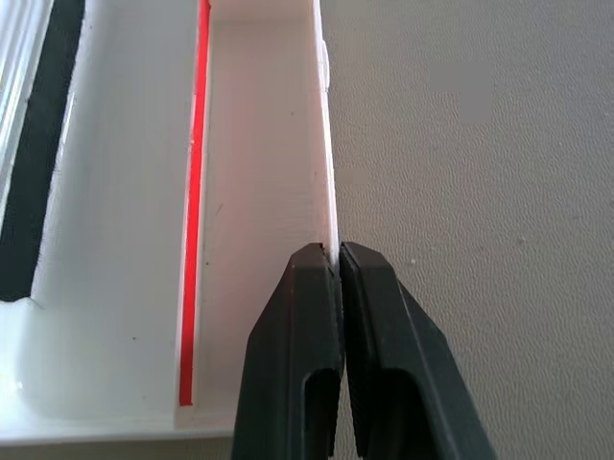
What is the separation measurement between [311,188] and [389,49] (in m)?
0.065

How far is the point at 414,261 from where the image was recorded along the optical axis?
110 millimetres

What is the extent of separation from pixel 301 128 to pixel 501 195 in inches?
2.62

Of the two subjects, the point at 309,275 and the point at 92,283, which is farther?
the point at 92,283

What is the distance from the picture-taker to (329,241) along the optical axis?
3.57 inches

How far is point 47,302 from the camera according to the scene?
4.39 inches

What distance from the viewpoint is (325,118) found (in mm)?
115

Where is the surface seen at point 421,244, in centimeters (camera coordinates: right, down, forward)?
(3.4, 0.4, 11.2)

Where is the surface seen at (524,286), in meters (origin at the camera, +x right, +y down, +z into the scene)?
(0.061, 0.015, 0.105)

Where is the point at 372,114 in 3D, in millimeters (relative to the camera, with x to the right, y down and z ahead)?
(22, -40, 129)

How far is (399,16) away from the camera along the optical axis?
145mm

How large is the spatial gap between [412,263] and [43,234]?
11.2cm

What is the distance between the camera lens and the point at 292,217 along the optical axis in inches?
4.52

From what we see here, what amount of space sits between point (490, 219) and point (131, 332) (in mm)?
110

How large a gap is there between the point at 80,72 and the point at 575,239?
0.173 meters

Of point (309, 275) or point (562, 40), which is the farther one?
point (562, 40)

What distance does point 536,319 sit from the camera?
0.332 ft

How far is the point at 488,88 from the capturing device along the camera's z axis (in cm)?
13.2

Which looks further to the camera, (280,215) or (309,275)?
(280,215)

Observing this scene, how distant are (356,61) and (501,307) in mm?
96

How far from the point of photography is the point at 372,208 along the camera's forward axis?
11.7 cm
